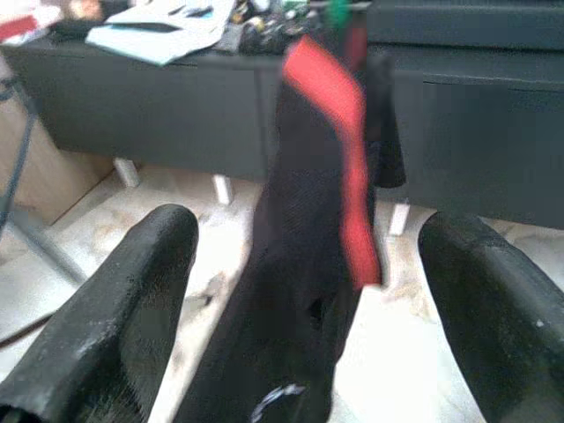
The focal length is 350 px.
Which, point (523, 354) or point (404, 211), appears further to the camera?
point (404, 211)

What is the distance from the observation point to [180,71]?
822 millimetres

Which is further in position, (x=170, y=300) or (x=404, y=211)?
(x=404, y=211)

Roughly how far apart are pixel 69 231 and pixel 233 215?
1.770ft

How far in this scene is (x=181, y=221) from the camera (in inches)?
3.54

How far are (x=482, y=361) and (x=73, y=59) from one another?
42.24 inches

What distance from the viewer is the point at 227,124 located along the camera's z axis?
2.893ft

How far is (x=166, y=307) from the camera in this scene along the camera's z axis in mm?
77

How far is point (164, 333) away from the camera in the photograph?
3.02 inches

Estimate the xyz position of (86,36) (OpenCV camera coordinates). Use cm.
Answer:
(-51.6, -46.2, 92.0)

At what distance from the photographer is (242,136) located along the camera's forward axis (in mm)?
891

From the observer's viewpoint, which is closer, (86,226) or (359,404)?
(359,404)

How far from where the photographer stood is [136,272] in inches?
2.62

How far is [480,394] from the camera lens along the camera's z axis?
74 mm

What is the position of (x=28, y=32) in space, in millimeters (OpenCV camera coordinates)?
(-685, -485, 945)

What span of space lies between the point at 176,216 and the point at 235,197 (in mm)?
1152

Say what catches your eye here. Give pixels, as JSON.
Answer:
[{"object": "red-striped garment", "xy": [326, 220]}]

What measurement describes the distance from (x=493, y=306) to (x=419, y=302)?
920 millimetres
